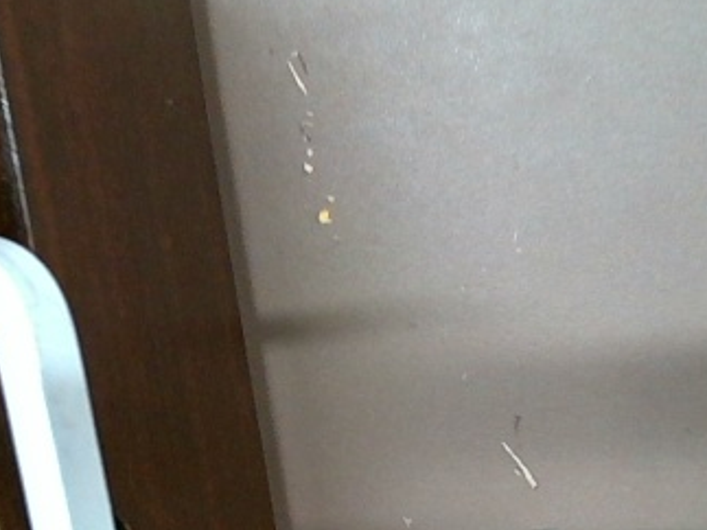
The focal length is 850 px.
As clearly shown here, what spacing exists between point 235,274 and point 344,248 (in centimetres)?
4.0

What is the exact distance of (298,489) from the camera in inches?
11.37

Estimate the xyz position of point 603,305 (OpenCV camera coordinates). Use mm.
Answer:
(74, 12, 257)

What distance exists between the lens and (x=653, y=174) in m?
0.250

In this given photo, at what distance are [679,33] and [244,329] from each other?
0.160 m

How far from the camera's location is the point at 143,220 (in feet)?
0.745

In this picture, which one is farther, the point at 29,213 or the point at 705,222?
the point at 705,222

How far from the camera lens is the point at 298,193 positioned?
279 millimetres

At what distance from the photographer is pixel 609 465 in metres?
0.260

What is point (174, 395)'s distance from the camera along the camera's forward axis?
0.230 m

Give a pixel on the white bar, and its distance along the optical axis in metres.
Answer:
(77, 502), 0.132 metres

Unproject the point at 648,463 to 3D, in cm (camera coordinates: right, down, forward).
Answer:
(8.9, 6.0, 25.7)

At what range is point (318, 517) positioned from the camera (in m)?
0.288

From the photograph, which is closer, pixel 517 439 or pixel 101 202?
pixel 101 202

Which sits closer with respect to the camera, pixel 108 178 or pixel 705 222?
pixel 108 178

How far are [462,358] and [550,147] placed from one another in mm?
69

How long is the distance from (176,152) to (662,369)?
0.157m

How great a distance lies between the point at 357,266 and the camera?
10.86 inches
